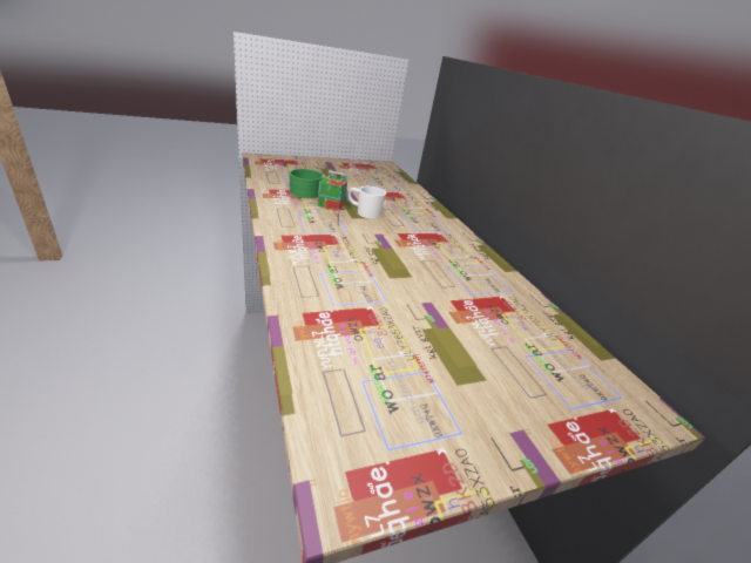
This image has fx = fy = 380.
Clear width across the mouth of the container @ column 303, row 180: 0.092 meters
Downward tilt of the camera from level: 32 deg
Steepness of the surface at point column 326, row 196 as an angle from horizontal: 90 deg
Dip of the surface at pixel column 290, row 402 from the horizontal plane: 0 deg
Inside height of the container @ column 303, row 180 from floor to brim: 0.054 meters
